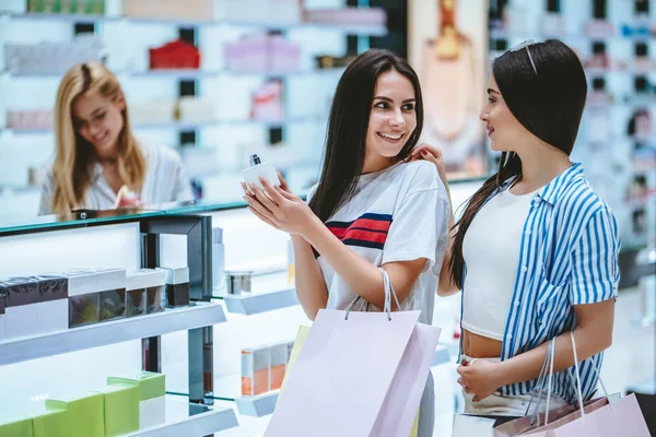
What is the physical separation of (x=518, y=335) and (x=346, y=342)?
35 centimetres

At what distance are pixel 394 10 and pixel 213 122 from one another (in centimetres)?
177

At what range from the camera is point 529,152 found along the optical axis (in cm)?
340

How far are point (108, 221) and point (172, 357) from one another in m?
0.65

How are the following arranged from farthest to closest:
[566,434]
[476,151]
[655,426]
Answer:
[476,151]
[655,426]
[566,434]

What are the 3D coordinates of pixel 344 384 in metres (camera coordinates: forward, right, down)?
(3.19, 0.03, 0.32)

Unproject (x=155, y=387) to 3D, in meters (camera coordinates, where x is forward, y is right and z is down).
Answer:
(4.03, -0.42, 0.41)

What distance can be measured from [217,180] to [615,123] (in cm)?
415

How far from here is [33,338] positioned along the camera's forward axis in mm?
3499

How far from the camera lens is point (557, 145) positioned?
3358 millimetres

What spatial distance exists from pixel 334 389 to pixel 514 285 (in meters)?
0.42

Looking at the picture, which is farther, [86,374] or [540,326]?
[86,374]

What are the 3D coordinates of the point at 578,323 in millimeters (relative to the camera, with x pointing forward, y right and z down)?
(3235, 487, 205)

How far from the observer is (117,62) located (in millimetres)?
11452

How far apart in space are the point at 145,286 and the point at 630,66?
11.9m

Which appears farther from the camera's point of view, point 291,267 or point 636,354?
point 636,354

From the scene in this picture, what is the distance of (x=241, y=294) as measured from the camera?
4336 millimetres

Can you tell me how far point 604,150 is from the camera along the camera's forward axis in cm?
1479

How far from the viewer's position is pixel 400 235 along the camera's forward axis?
135 inches

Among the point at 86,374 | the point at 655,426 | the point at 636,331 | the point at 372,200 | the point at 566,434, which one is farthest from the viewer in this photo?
the point at 636,331

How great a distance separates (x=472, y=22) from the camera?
1305cm

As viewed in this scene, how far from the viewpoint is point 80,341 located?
3.63 m

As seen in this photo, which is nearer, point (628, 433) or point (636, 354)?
point (628, 433)
